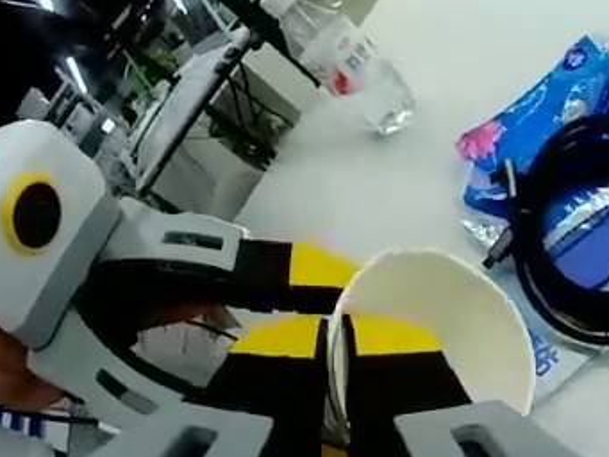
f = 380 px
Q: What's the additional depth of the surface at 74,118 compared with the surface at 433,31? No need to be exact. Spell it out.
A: Three hundred forty-three centimetres.
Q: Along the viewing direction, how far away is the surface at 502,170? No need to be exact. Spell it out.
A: Nineteen centimetres.
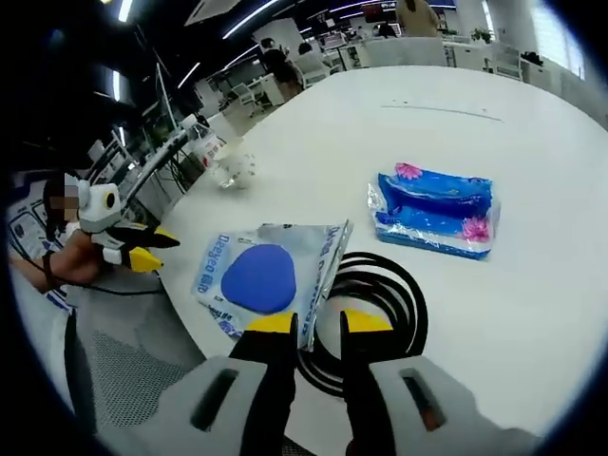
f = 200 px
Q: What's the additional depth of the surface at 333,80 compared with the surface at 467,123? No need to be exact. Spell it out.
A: Fifty-two centimetres.
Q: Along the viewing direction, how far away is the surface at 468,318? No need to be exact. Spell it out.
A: Eleven centimetres.
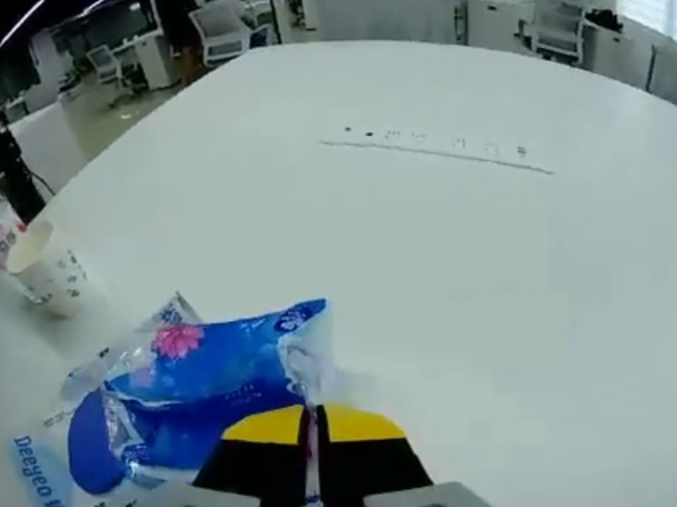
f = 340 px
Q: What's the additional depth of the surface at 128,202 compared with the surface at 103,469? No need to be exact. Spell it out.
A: Twenty-three centimetres.
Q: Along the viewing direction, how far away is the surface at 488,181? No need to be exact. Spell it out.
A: Thirty-three centimetres.
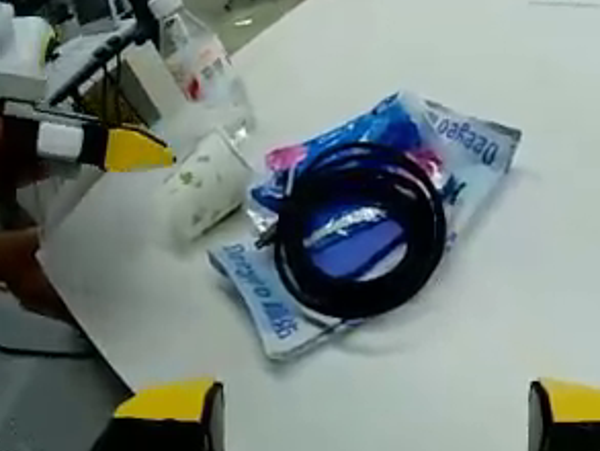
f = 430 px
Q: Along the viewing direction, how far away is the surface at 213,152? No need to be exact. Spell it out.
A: Thirty-four centimetres.
